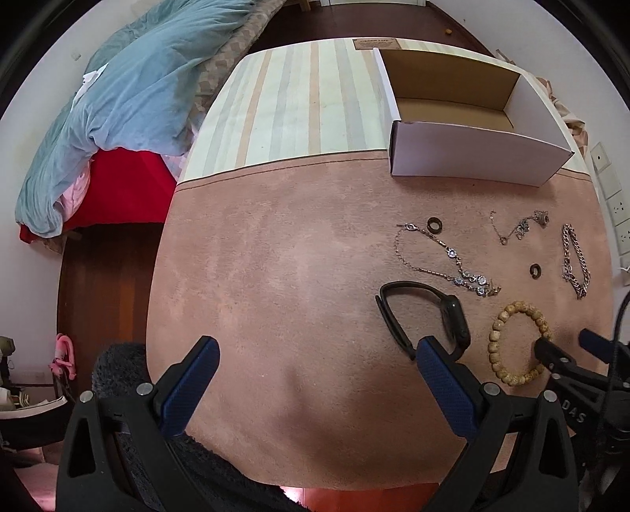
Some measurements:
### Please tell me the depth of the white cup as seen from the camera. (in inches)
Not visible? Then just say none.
none

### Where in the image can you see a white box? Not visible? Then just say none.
472,153

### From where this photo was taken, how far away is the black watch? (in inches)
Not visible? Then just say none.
About 6.7 inches.

